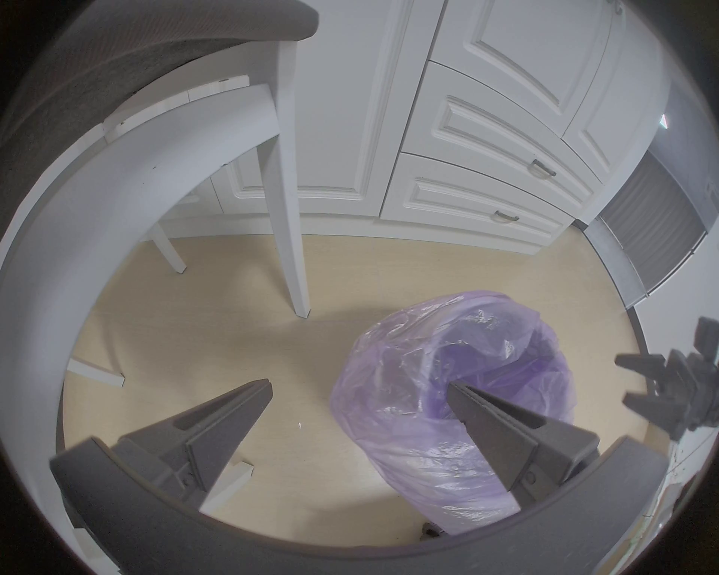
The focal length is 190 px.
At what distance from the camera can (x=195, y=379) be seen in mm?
295

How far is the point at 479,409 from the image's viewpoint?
61 millimetres

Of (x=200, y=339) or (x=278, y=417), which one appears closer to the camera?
(x=278, y=417)

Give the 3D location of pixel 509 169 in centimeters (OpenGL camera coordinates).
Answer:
(37.3, 29.5, -35.9)

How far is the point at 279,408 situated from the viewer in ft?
1.010

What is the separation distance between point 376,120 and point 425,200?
232mm

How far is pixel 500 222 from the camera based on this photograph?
51.9cm

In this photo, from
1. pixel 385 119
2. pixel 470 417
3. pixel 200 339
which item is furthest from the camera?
pixel 200 339

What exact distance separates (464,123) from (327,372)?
56.2 centimetres

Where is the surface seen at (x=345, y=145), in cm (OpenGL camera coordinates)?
(-2.5, 27.4, -32.2)

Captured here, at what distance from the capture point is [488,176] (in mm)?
381

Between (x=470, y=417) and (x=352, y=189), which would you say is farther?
(x=352, y=189)

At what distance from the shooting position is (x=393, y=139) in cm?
31.6

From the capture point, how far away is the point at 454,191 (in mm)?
428

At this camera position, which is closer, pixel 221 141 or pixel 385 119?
pixel 221 141

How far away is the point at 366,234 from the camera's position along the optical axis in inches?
21.74

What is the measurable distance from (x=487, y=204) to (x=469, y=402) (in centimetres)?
57.4

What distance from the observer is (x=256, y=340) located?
1.194 ft

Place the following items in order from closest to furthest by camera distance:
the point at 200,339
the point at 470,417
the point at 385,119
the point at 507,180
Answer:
the point at 470,417 → the point at 385,119 → the point at 200,339 → the point at 507,180

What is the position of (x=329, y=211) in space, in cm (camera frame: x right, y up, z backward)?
(-7.2, 19.1, -45.9)

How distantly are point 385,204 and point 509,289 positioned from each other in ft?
1.659

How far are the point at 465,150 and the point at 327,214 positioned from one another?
35.8 centimetres

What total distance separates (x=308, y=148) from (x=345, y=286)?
310 millimetres
